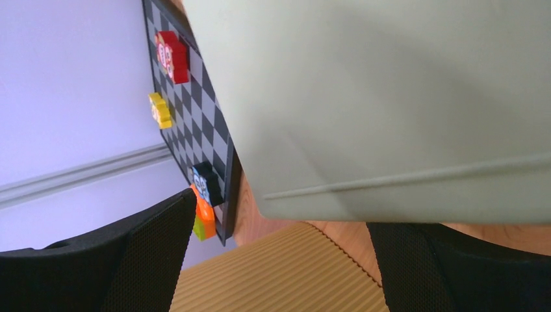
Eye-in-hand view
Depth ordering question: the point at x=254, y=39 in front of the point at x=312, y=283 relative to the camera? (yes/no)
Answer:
yes
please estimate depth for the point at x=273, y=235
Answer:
0.262 m
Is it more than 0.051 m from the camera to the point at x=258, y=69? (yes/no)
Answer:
yes
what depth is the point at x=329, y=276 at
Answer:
0.217 m
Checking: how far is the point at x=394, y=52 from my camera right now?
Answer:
0.061 m
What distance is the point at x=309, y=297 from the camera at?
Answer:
0.202 m
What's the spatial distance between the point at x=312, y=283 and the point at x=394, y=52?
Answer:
0.190 m
